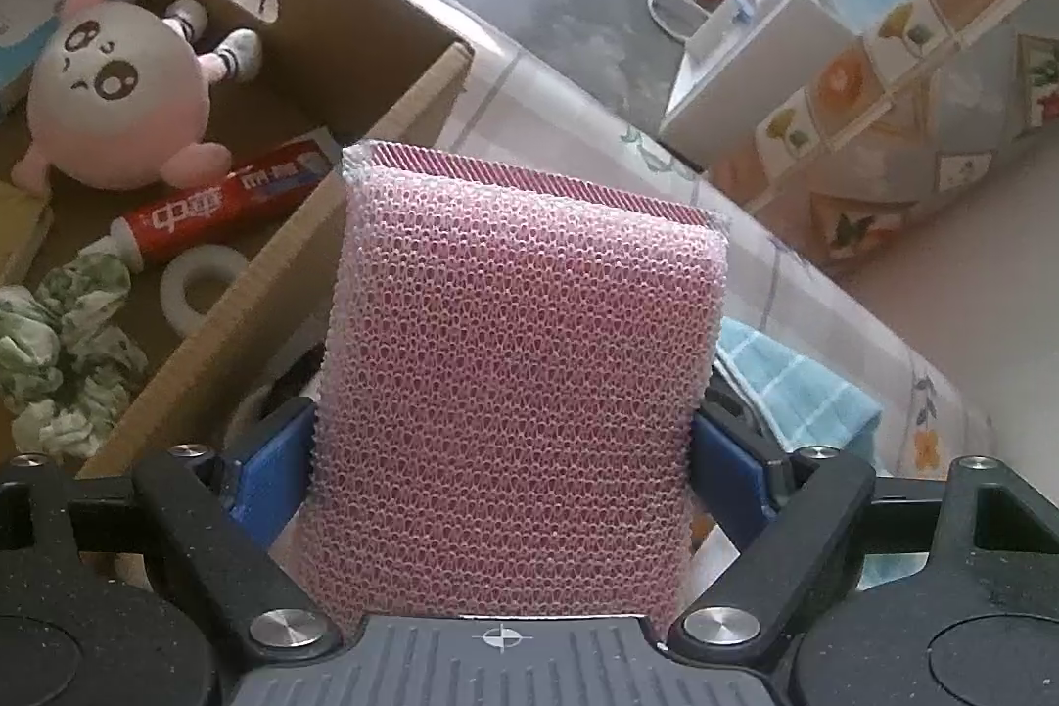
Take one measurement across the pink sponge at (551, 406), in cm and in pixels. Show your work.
Real span ≈ 6.2 cm
Edges: (323, 379), (688, 423)
Span in the image = sqrt((688 - 323)^2 + (423 - 379)^2) = 368 px
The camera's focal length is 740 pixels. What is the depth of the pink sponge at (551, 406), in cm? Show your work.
Depth = focal length * real span / span in the image = 740 * 6.2 / 368 = 12.5 cm
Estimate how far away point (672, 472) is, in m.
0.12
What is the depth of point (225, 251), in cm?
32.0
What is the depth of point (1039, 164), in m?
0.58
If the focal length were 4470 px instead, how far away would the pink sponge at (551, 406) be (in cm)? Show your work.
Depth = focal length * real span / span in the image = 4470 * 6.2 / 368 = 75.3 cm
